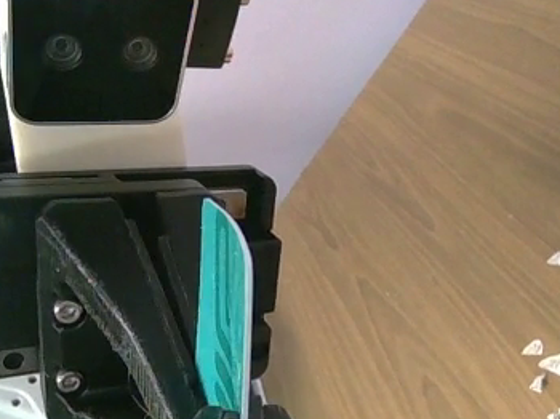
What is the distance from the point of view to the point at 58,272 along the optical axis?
0.145 metres

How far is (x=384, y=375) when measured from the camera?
423mm

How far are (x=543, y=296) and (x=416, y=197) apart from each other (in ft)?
0.514

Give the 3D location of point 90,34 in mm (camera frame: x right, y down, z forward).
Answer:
(-44, -41, 145)

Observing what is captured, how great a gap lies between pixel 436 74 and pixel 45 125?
1.482 ft

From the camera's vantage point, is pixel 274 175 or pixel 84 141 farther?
pixel 274 175

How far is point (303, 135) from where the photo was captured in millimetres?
711

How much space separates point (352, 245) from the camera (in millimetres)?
531

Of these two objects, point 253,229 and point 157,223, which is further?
point 253,229

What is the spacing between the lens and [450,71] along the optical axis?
53.7 cm

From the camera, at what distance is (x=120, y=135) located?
0.168m

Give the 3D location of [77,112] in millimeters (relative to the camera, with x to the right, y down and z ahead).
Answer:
(-52, -25, 157)

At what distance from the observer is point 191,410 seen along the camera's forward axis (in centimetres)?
11.7

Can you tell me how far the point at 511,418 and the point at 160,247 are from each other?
0.250 metres

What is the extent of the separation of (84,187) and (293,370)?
38.8cm

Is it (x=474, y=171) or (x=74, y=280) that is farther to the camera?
(x=474, y=171)

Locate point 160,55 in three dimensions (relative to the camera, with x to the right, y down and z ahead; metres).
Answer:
(-0.030, -0.039, 0.157)

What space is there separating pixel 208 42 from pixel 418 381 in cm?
29.6

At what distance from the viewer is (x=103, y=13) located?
0.143 meters

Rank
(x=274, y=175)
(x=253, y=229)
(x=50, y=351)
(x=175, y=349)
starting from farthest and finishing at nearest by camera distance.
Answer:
(x=274, y=175) → (x=253, y=229) → (x=50, y=351) → (x=175, y=349)

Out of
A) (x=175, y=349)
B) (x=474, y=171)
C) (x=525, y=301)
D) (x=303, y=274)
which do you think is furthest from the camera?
(x=303, y=274)

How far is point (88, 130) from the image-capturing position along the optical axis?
163mm

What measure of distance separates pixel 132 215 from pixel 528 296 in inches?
10.60
